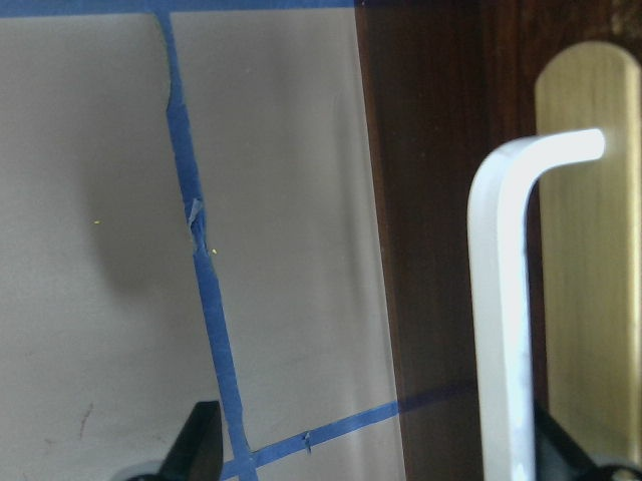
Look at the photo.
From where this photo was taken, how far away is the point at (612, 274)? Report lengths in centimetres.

11.8

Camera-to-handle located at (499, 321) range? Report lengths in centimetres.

11.9

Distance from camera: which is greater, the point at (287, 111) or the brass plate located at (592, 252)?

point at (287, 111)

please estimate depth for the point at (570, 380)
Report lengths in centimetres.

13.4

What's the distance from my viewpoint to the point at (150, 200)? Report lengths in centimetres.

22.9

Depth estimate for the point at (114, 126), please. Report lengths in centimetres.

21.9

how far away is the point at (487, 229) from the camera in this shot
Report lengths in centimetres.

11.8

